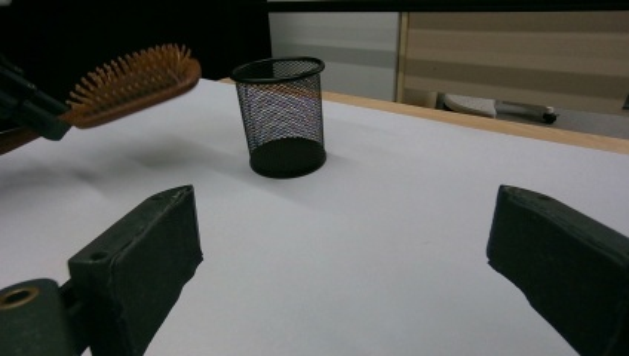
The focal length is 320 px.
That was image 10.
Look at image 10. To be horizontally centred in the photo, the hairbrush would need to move right.
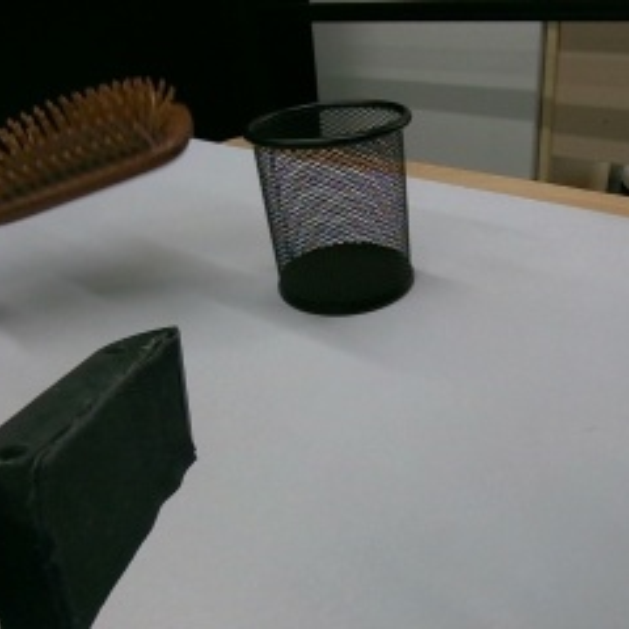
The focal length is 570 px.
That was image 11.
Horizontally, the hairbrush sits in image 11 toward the left.
